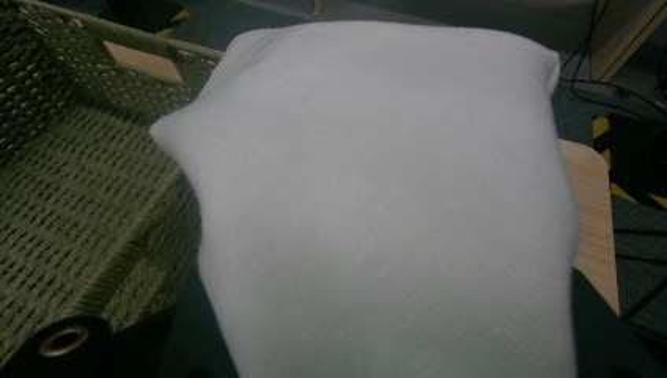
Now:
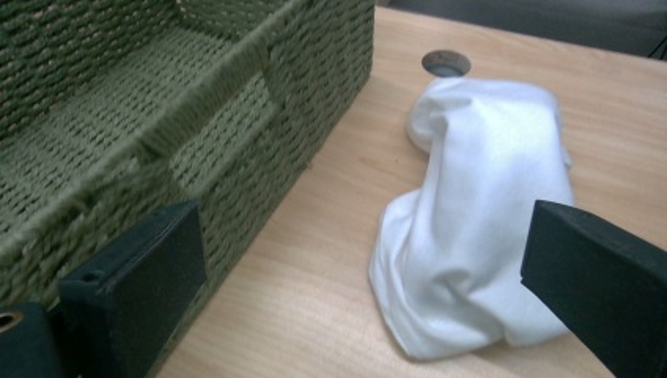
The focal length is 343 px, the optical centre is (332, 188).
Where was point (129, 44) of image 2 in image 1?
[22, 137]
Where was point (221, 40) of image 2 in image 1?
[127, 122]
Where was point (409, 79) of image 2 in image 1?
hidden
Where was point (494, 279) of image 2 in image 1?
out of view
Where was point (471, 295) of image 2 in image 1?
out of view
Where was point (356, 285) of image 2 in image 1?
out of view
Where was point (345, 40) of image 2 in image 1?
hidden
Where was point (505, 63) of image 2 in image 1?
hidden
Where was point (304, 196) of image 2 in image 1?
hidden
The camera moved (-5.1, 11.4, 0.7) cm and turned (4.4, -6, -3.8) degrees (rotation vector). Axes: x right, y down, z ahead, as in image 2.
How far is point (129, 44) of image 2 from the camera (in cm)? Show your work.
Match in image 1: (22, 137)
Lens distortion: small
With the camera's turn undone = (22, 137) rotated by (-4.4, 6, 3.8) degrees = (87, 149)
Parallax in y = 149 - 44 = 105 px
Pixels from centre = 149 - 188 = -39 px
Depth = (focal length * move down - pixels from centre * move ahead) / parallax = (343 * 11.4 - (-39) * 0.7) / 105 = (3910.2 - (-27.3)) / 105 = 3937.5 / 105 = 37.5 cm
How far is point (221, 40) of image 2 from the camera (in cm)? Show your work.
Match in image 1: (127, 122)
Lens distortion: small
With the camera's turn undone = (127, 122) rotated by (-4.4, 6, 3.8) degrees = (179, 140)
Parallax in y = 140 - 40 = 100 px
Pixels from centre = 140 - 188 = -48 px
Depth = (focal length * move down - pixels from centre * move ahead) / parallax = (343 * 11.4 - (-48) * 0.7) / 100 = (3910.2 - (-33.6)) / 100 = 3943.8 / 100 = 39.4 cm
